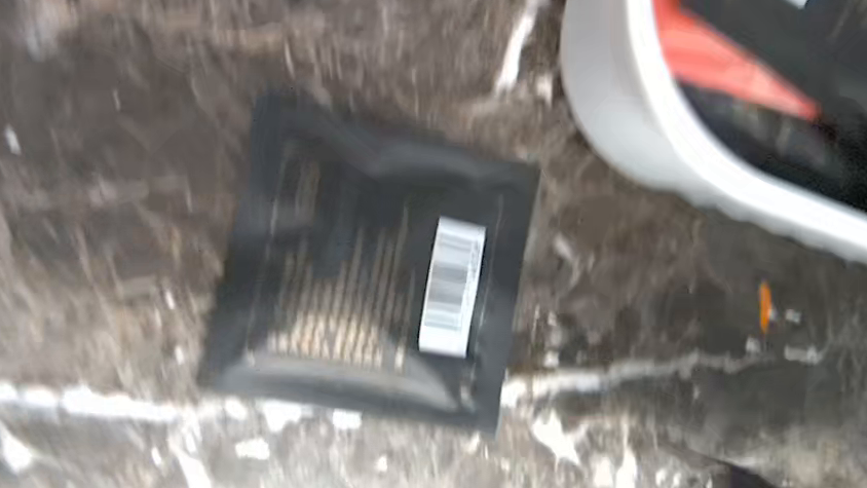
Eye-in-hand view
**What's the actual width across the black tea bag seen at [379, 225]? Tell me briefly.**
Close to 8.6 cm.

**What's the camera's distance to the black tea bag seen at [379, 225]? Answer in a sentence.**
The depth is 20.2 cm.

